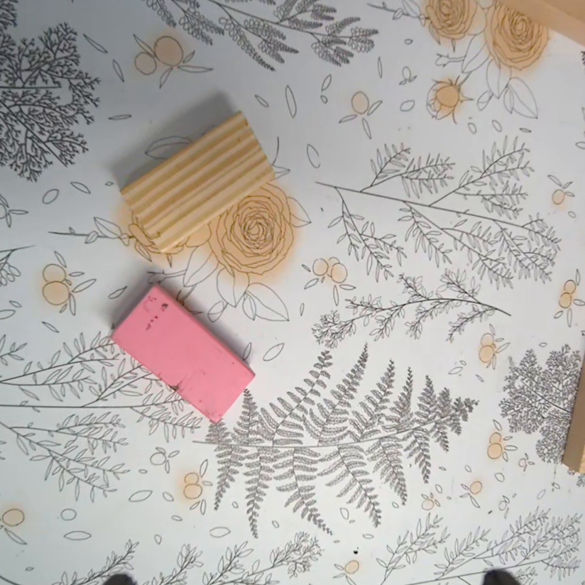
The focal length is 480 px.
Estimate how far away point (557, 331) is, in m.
0.293
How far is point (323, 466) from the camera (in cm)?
26.0
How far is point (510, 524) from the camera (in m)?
0.309
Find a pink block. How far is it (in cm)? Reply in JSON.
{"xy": [183, 351], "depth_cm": 21.2}
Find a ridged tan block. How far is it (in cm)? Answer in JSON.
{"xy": [197, 192], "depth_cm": 20.2}
